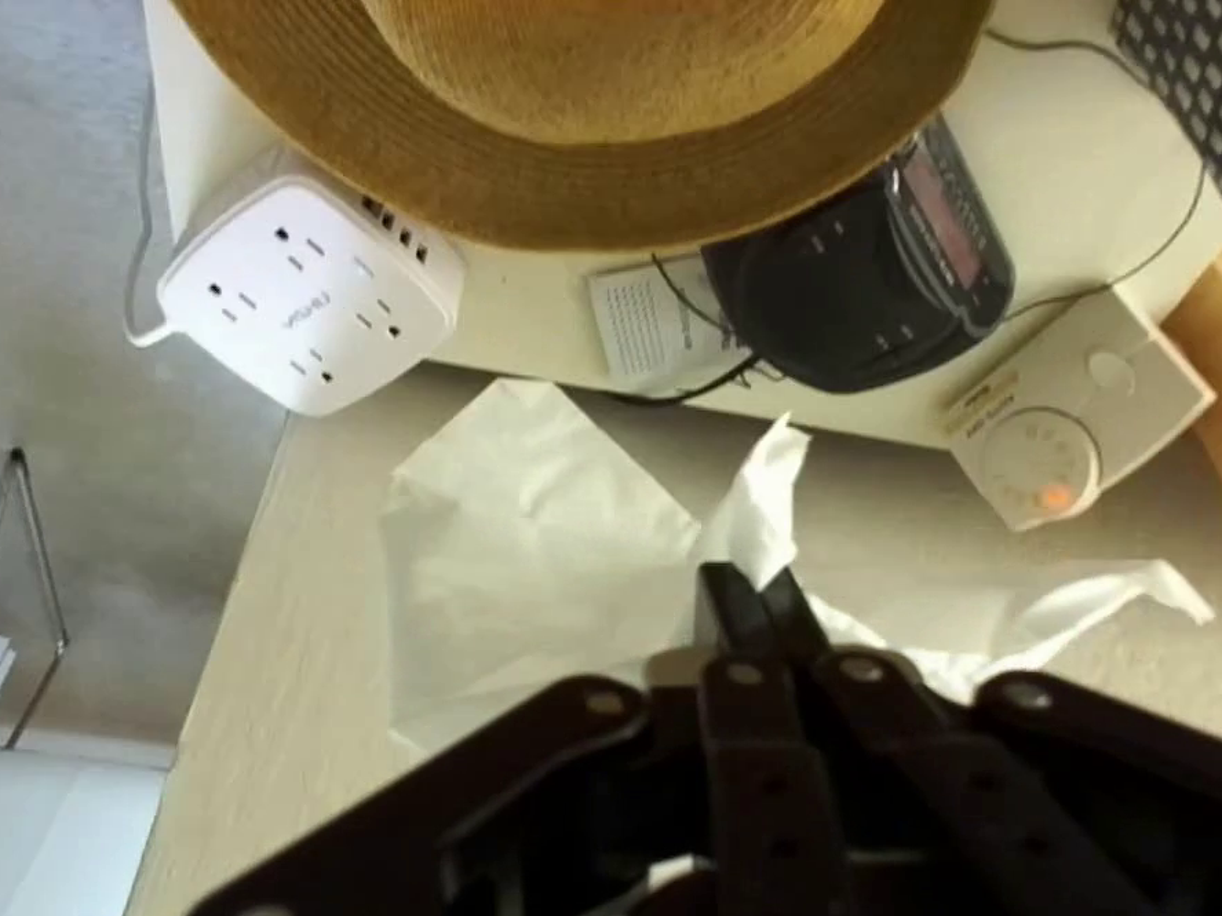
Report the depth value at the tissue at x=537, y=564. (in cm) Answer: 17.5 cm
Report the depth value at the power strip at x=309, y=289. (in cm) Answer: 42.6 cm
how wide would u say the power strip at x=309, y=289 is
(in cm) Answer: 10.6 cm
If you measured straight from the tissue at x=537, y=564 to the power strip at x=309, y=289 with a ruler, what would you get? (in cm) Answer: 29.0 cm
